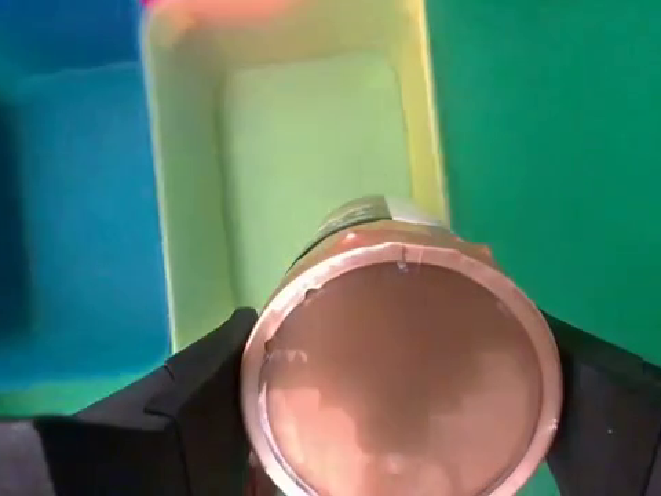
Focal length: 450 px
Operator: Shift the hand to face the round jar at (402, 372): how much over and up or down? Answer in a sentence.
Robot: The end effector points straight at the round jar at (402, 372) after shifting 0.1 inches to the right and 0.0 inches down.
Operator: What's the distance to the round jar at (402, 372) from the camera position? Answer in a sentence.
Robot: The camera sees the round jar at (402, 372) at a depth of 3.7 inches.
